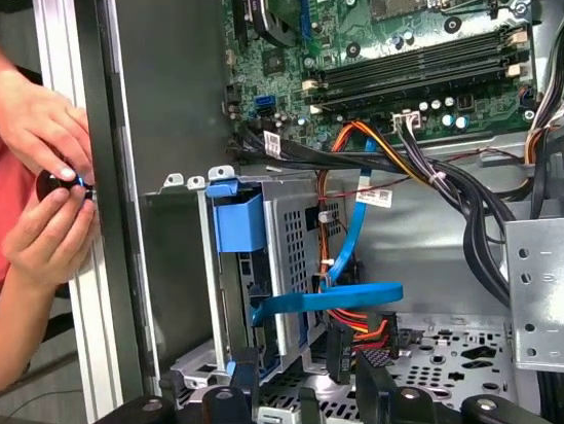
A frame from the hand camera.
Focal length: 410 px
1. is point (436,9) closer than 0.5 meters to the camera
yes
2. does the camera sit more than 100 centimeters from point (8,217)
no
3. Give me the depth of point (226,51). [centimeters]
37.4 centimeters
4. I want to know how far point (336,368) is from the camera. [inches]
6.9 inches
